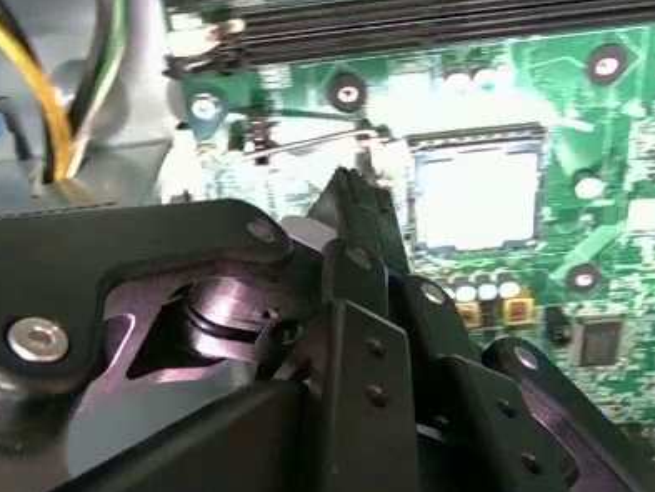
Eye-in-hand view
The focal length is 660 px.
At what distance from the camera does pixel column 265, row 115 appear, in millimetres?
about 204 mm

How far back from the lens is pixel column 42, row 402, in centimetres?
about 7 cm

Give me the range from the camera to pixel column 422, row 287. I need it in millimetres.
about 129 mm

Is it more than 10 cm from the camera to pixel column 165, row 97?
yep

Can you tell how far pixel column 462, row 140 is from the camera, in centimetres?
about 20 cm

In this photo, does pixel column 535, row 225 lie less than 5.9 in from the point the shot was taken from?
nope

